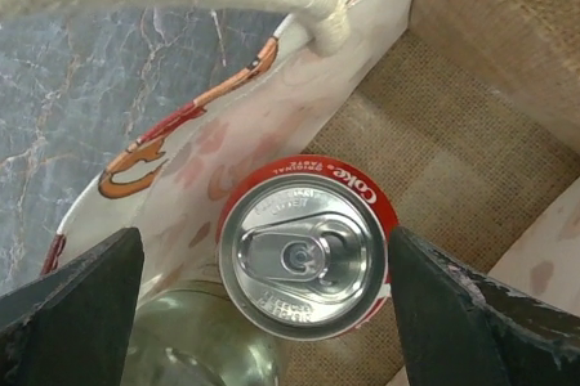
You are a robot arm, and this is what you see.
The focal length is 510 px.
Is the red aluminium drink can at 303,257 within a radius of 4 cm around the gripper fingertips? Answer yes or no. yes
